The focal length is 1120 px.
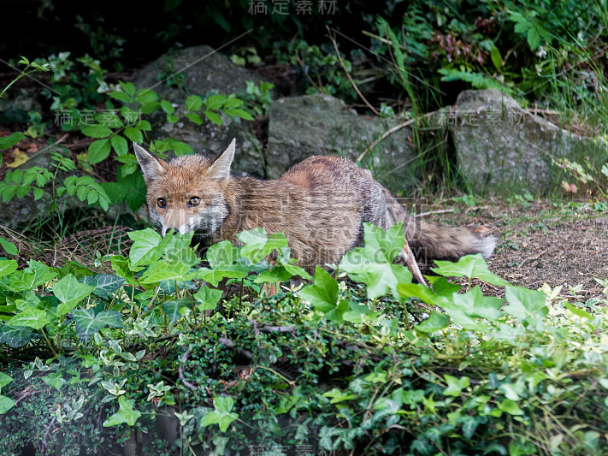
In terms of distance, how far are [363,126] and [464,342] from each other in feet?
30.7

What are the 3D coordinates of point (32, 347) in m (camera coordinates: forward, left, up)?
(6.13, 1.49, -0.66)

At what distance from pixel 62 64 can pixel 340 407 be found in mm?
10397

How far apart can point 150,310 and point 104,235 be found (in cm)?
447

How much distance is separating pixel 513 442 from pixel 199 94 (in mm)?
10976

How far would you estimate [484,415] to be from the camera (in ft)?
13.4

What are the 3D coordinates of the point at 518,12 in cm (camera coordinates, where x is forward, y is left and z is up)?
(1522, -291, 292)

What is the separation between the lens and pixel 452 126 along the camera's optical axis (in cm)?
1368

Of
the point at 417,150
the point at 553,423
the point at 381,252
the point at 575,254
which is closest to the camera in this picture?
the point at 553,423

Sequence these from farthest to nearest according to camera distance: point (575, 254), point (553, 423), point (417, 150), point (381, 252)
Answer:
point (417, 150) → point (575, 254) → point (381, 252) → point (553, 423)

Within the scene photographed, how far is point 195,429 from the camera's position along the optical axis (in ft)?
16.1

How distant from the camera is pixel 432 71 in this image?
15.7 meters

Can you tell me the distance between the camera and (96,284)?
244 inches

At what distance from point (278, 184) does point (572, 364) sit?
15.3 feet

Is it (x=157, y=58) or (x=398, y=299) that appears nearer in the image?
(x=398, y=299)

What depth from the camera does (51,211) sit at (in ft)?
35.7

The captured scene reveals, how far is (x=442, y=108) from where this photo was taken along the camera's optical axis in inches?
589

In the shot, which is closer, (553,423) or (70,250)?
(553,423)

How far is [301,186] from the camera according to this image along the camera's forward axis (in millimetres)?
8914

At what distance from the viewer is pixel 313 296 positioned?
16.0ft

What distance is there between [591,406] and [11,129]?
10885 millimetres

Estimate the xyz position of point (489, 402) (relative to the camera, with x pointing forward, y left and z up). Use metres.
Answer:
(4.26, -0.70, -0.66)

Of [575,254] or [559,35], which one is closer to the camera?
[575,254]
